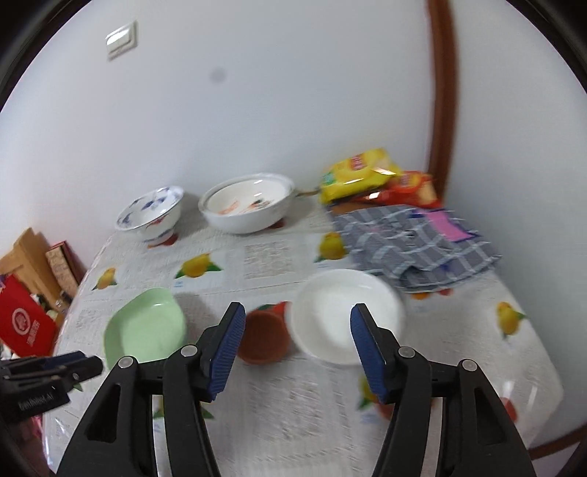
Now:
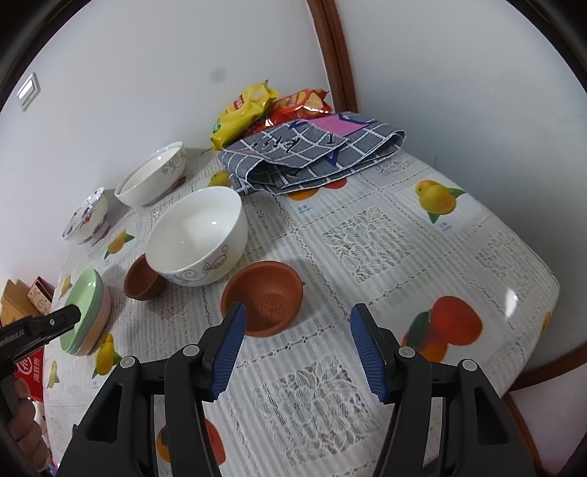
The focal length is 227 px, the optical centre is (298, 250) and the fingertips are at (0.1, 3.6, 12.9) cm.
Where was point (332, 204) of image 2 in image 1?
[442, 311]
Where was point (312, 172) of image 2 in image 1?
[430, 276]
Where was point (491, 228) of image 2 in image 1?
[537, 352]
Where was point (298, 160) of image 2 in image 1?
[419, 259]
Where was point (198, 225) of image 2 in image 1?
[328, 302]
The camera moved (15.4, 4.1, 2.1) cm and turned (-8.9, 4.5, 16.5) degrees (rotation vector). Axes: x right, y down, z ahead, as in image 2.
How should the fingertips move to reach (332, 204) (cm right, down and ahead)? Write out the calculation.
Same point in image 1: (442, 311)
Lens distortion: too large to triangulate
Depth ≈ 27.1 cm
Right of the camera ≈ 4.3 cm
Down from the camera ≈ -5.6 cm
From the fingertips = (right, down, depth) − fingertips = (4.3, -5.6, 27.1) − (0.1, 3.6, 12.9) = (4.2, -9.2, 14.2) cm
Between the fingers? no
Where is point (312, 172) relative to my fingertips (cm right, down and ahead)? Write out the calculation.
Same point in image 1: (430, 276)
Lens distortion: too large to triangulate
Depth ≈ 29.1 cm
Right of the camera ≈ 1.9 cm
Down from the camera ≈ -10.4 cm
From the fingertips = (right, down, depth) − fingertips = (1.9, -10.4, 29.1) − (0.1, 3.6, 12.9) = (1.8, -14.0, 16.2) cm
Between the fingers? no
